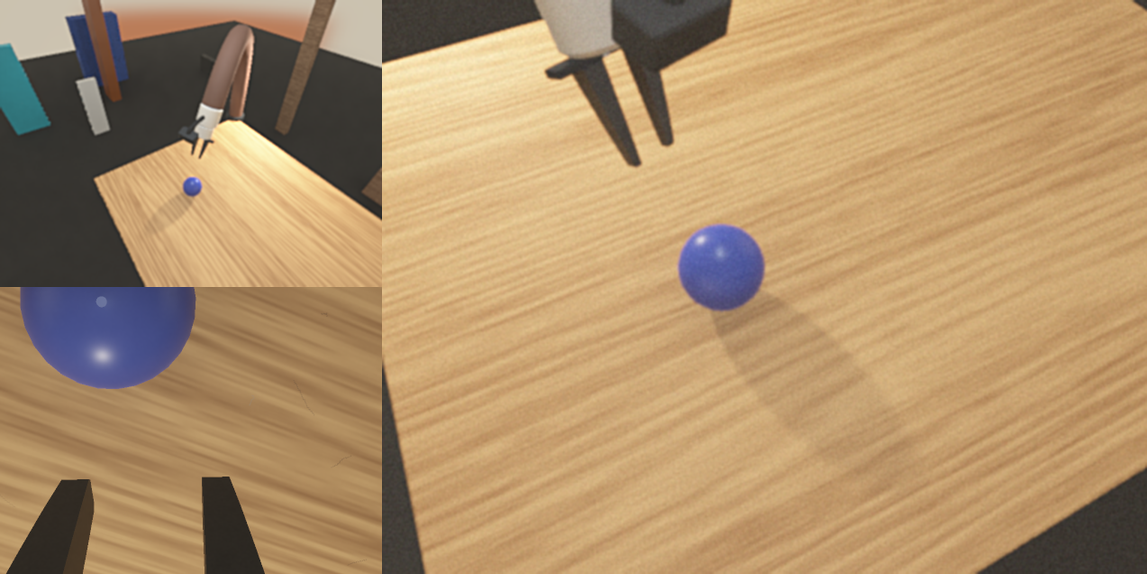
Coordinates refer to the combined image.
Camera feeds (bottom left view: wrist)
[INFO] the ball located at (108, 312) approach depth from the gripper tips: 0.08 m
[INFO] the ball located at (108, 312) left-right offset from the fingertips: 0.02 m left
